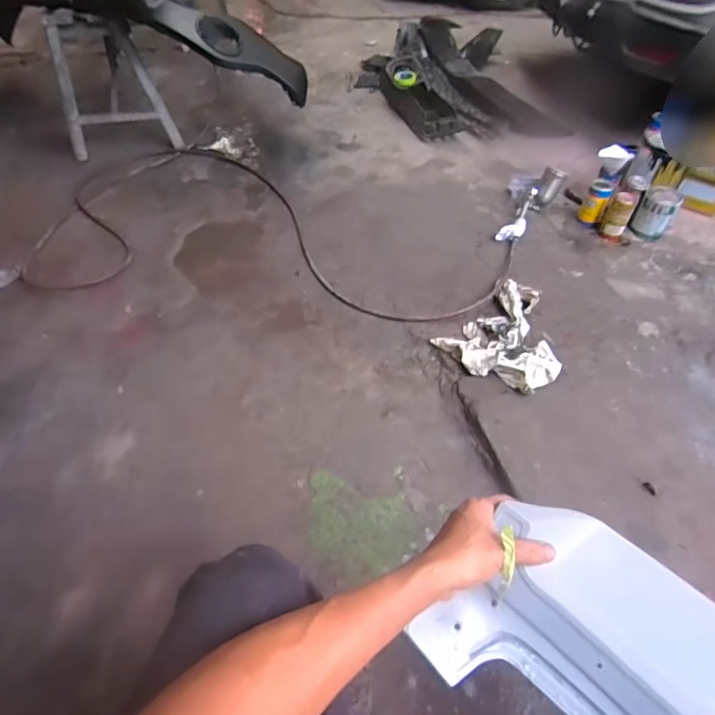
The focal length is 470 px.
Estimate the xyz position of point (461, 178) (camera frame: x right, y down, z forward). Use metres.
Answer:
(0.393, -0.679, 1.782)

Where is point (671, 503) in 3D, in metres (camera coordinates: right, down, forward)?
(0.607, 0.282, 0.908)

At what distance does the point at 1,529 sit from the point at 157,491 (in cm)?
28.4

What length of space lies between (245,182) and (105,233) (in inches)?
21.56

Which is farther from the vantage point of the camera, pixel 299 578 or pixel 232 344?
pixel 232 344

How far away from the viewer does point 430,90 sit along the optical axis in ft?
6.667

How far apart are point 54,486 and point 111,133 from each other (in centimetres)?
151.2

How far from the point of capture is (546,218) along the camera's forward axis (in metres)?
1.544

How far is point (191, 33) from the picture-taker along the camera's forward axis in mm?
1614

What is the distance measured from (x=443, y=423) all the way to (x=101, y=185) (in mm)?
1563

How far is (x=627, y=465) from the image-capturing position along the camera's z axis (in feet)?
3.167

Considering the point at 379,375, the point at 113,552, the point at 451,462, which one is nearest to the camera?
the point at 113,552

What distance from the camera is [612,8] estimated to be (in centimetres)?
160.9

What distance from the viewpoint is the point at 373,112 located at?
2.182 meters

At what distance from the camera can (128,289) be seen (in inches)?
54.56

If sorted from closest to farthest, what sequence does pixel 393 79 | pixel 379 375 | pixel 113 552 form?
pixel 113 552, pixel 379 375, pixel 393 79

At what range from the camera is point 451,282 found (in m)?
1.401

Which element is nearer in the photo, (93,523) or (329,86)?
(93,523)

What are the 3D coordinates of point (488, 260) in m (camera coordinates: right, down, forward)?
(0.399, -0.294, 1.433)

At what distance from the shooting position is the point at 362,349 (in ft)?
4.145

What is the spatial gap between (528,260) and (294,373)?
786mm

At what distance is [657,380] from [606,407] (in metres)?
0.159

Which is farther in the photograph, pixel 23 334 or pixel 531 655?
pixel 23 334
